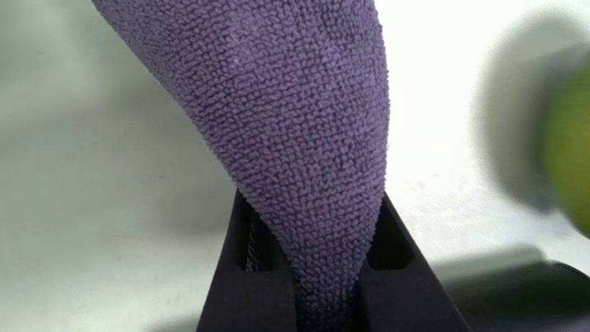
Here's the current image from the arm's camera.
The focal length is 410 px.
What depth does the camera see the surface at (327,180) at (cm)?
7.9 cm
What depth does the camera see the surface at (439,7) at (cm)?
17.2 cm
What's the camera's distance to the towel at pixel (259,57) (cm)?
7.2 cm
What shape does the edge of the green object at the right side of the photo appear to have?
Rounded, curved outward
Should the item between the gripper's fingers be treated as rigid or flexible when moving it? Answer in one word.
Flexible
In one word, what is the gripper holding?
Cloth
